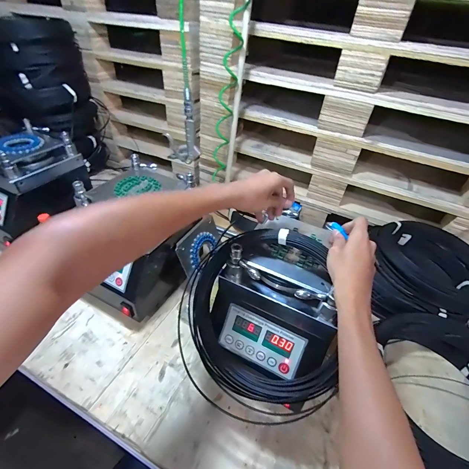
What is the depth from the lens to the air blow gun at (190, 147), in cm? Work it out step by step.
Edge pixels: (184, 88), (195, 161)
Actual span across the view: about 18.5 cm
Span in the image = sqrt((195 - 184)^2 + (161 - 88)^2) = 74 px
Focal length: about 270 px
Distance = focal length * actual span / span in the image = 270 * 18.5 / 74 = 67.5 cm
